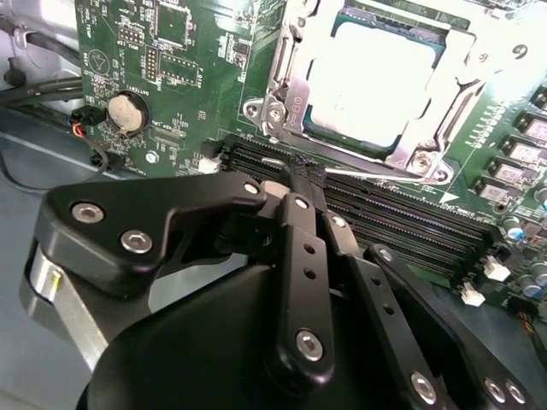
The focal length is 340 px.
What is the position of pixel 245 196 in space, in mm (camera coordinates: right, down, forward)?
(-8, -2, 107)

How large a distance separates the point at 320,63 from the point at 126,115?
0.10 metres

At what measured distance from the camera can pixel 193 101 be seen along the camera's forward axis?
170 millimetres

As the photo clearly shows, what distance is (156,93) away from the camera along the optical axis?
0.569 feet

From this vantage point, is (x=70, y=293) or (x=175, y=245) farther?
(x=175, y=245)

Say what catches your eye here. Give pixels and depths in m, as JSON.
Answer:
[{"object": "coin battery", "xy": [128, 108], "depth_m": 0.176}, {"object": "thin silver locking lever", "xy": [384, 176], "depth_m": 0.163}, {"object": "cpu cover", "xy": [290, 96], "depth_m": 0.149}]

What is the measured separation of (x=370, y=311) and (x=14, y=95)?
23.6cm

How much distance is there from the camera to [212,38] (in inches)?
5.96

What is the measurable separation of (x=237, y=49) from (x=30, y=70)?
0.479 feet

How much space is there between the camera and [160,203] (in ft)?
0.28

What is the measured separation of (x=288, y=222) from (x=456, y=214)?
10.5cm

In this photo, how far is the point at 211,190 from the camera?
0.10 m

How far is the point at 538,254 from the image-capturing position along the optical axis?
0.17 meters

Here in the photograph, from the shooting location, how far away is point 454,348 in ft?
0.28

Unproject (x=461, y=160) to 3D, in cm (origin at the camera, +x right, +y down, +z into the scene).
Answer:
(8.4, -1.9, 15.1)

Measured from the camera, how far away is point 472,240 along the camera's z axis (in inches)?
6.55

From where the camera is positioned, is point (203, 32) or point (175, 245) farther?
point (203, 32)

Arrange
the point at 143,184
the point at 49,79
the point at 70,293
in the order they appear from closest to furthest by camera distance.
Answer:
the point at 70,293 → the point at 143,184 → the point at 49,79
